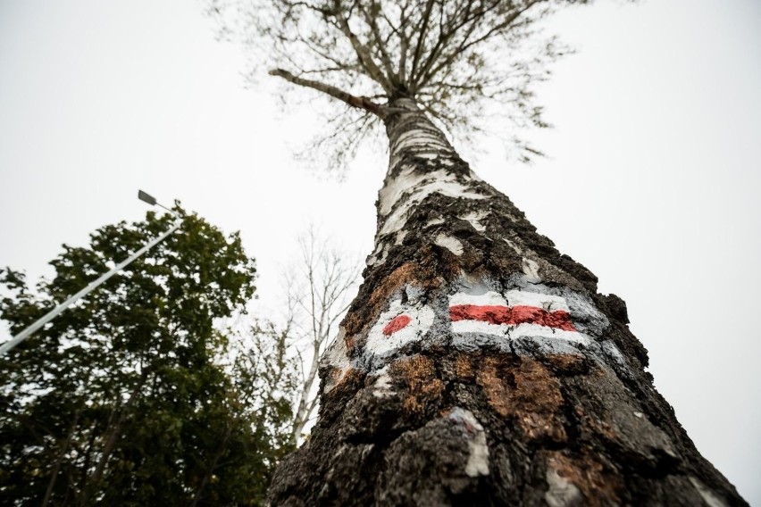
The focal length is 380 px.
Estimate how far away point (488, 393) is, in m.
0.233
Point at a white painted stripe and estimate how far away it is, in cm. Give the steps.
Position in the image: (516, 331)
Edges: (452, 324), (588, 340)
Apparent size = √((588 - 452)² + (340 - 324)²) = 137 px
Real size ≈ 9.9 cm
Depth = focal length · real size / apparent size = 380 · 9.9 / 137 = 27.5 cm
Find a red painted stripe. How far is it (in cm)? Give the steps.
Position in the image: (512, 315)
Edges: (449, 311), (572, 322)
Apparent size = √((572 - 449)² + (322 - 311)²) = 123 px
Real size ≈ 9.4 cm
Depth = focal length · real size / apparent size = 380 · 9.4 / 123 = 29.0 cm
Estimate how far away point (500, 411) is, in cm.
22.2
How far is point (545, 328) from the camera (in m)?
0.272
